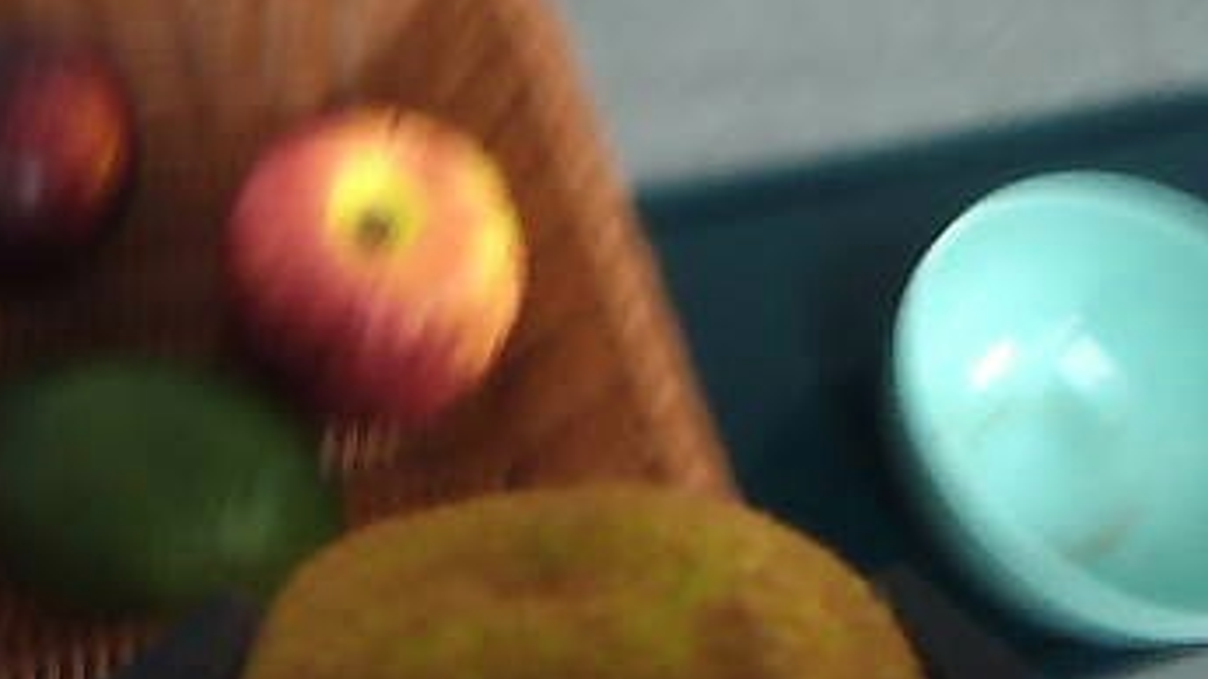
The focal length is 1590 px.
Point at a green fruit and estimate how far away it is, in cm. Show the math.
Location: (124, 481)
Opposite edges: (141, 358), (141, 610)
Span in the image = 610 - 358 = 252 px
Actual span ≈ 5.2 cm
Distance from the camera = focal length · actual span / span in the image = 1590 · 5.2 / 252 = 32.8 cm
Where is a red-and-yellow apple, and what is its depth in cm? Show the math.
Location: (372, 225)
Opposite edges: (376, 110), (376, 418)
Span in the image = 418 - 110 = 308 px
Actual span ≈ 7.0 cm
Distance from the camera = focal length · actual span / span in the image = 1590 · 7.0 / 308 = 36.1 cm
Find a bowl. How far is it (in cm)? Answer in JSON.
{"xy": [1136, 411], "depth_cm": 44.8}
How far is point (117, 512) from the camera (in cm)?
32.0
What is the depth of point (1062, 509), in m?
0.43
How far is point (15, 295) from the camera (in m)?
0.38
